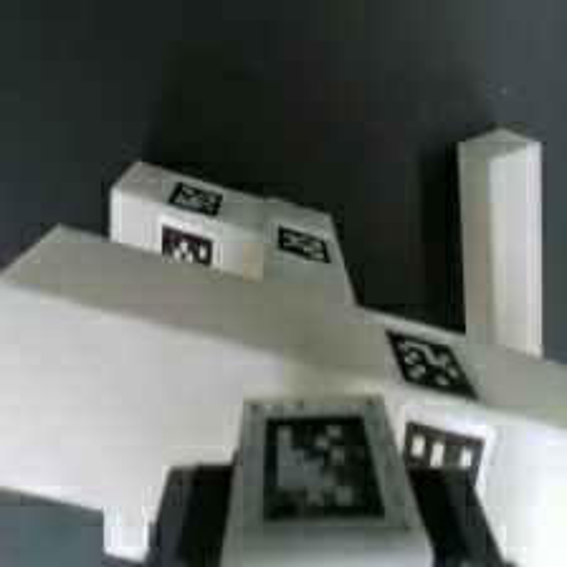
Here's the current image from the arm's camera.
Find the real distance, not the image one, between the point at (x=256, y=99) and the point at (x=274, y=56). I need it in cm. Roughly 1.3cm
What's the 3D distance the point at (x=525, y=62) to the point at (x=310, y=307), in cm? Roughly 13.3cm
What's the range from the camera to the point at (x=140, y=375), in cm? Roughly 9.5cm
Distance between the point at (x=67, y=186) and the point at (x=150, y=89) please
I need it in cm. Roughly 4.7cm
